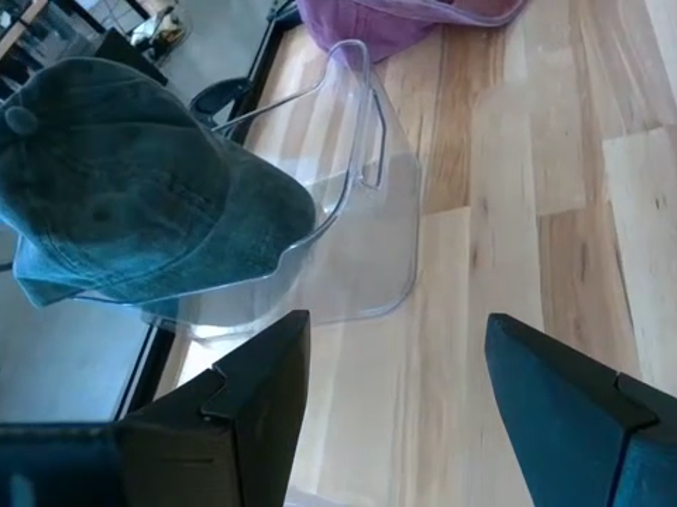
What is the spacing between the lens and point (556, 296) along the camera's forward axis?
25.8cm

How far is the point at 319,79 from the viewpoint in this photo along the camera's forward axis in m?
0.54

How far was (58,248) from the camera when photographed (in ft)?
0.95

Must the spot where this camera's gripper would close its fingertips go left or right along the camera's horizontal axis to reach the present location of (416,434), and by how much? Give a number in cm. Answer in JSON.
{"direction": "right", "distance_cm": 2.9}

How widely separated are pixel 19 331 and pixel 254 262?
9.128 feet

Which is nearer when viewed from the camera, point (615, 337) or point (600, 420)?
point (600, 420)

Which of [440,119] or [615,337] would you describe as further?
[440,119]

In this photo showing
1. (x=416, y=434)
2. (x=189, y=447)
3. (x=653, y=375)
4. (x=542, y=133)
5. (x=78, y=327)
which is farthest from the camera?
(x=78, y=327)

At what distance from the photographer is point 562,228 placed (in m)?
0.28

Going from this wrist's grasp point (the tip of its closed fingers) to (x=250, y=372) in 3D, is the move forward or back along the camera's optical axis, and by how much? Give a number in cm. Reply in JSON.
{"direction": "back", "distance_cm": 3.5}

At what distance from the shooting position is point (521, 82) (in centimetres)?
36.0

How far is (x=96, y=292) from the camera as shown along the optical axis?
1.074 feet

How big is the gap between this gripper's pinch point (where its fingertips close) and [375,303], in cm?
21.9

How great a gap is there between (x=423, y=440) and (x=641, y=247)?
0.17 metres

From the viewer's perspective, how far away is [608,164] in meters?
0.28

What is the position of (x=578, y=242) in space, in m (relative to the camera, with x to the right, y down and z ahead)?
(0.145, -0.006, 0.266)

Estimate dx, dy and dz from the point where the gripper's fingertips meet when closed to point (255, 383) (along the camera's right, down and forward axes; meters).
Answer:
(-0.029, 0.000, -0.039)

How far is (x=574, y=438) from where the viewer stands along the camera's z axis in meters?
0.07

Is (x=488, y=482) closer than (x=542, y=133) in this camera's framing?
Yes

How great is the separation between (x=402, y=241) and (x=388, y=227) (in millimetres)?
22

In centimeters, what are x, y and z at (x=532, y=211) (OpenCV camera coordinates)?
(12.9, -2.8, 29.5)

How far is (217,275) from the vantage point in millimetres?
331

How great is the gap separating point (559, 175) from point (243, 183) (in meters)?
0.22

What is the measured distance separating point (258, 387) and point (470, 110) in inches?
14.16

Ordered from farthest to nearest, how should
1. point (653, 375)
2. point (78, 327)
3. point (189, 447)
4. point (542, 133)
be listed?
1. point (78, 327)
2. point (542, 133)
3. point (653, 375)
4. point (189, 447)

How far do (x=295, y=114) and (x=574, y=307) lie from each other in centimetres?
38.5

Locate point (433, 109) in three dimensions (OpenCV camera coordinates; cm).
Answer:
(8.5, -12.8, 40.2)
